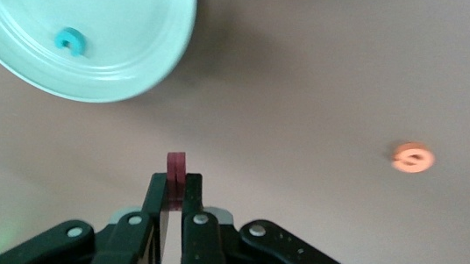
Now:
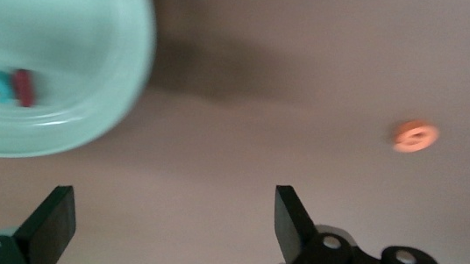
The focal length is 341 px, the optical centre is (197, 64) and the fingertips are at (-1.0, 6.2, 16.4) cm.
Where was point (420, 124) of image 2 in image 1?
[419, 147]
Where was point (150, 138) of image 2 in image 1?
[177, 109]
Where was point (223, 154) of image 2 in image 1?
[235, 136]
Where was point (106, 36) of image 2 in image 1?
[160, 18]
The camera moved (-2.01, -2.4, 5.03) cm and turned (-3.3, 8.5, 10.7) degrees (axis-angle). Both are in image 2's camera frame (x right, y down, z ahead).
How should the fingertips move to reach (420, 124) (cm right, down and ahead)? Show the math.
Match in image 1: (419, 147)
Lens distortion: small
With the camera's turn undone = (419, 147) rotated by (3.3, -8.5, -10.7) degrees = (360, 87)
Shift in x = 360 - 420 = -60 px
Pixels from centre = 360 - 197 = 163 px
Depth = (focal length * move right - pixels from centre * move ahead) / shift = (341 * (-2.01) - 163 * 5.03) / (-60) = (-685.41 - 819.89) / (-60) = -1505.3 / (-60) = 25.1 cm
Right of the camera ≈ 16.6 cm
Down from the camera ≈ 4.5 cm
From the fingertips = (right, down, depth) - fingertips = (16.6, 4.5, 25.1) - (-1.0, 6.2, 16.4) = (17.6, -1.7, 8.7) cm
Between the fingers? no
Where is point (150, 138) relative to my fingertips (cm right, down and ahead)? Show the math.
Match in image 1: (177, 109)
Lens distortion: small
With the camera's turn undone = (177, 109) rotated by (3.3, -8.5, -10.7) degrees = (133, 98)
Shift in y = 98 - 138 = -40 px
Pixels from centre = 98 - 64 = 34 px
Depth = (focal length * move down - pixels from centre * move ahead) / shift = (341 * (-2.4) - 34 * 5.03) / (-40) = (-818.4 - 171.02) / (-40) = -989.42 / (-40) = 24.7 cm
Right of the camera = (x - centre x) * depth / focal length = (150 - 197) * 24.7 / 341 = -3.4 cm
Down from the camera = (y - centre y) * depth / focal length = (138 - 64) * 24.7 / 341 = 5.4 cm
From the fingertips = (right, down, depth) - fingertips = (-3.4, 5.4, 24.7) - (-1.0, 6.2, 16.4) = (-2.4, -0.8, 8.3) cm
Between the fingers? no
